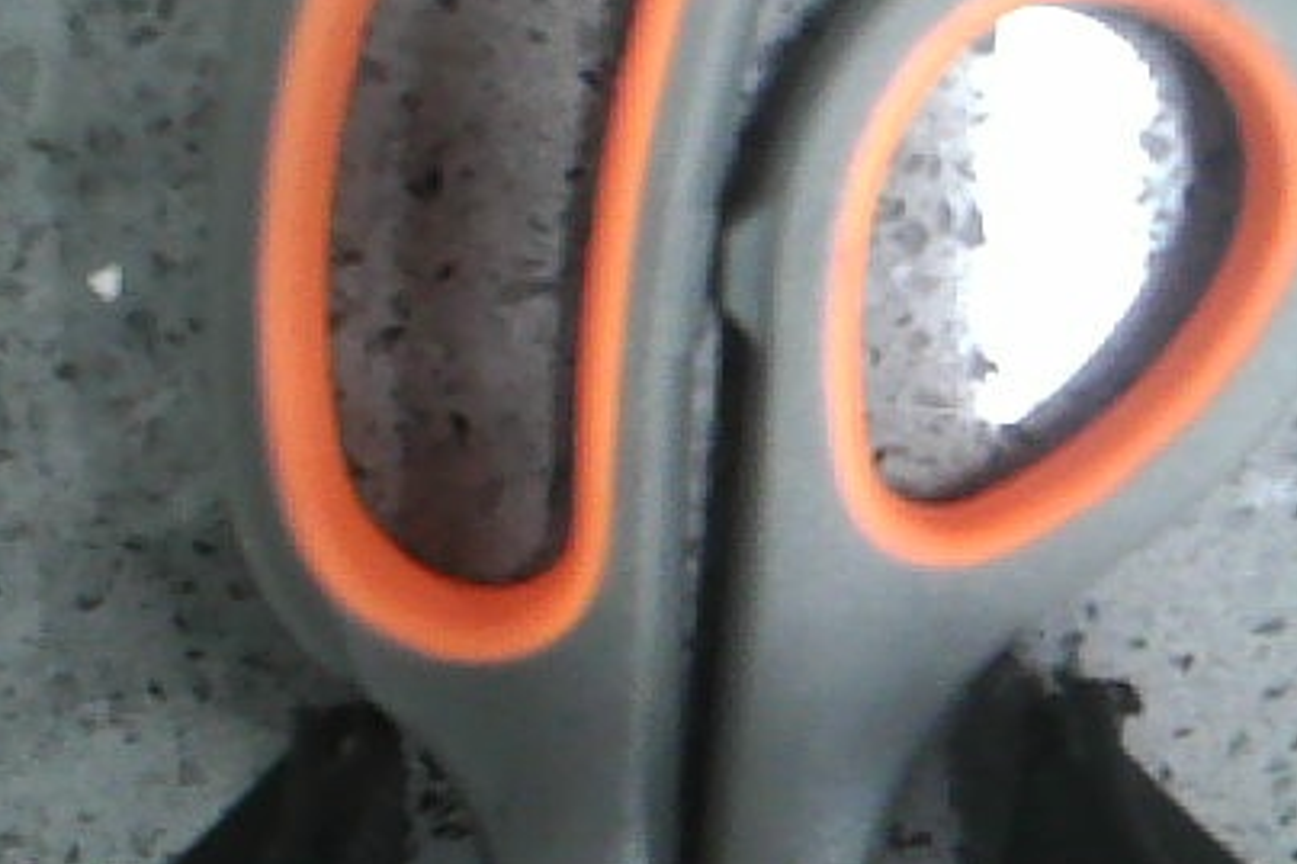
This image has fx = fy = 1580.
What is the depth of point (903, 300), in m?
0.121
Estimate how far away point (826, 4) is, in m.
0.116
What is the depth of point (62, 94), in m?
0.117
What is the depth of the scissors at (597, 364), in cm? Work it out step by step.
Real span ≈ 6.5 cm
Opposite edges: (230, 127), (1018, 635)
Apparent span = √((1018 − 230)² + (635 − 127)²) = 938 px
Depth = focal length × real span ÷ apparent span = 1580 × 6.5 ÷ 938 = 10.9 cm
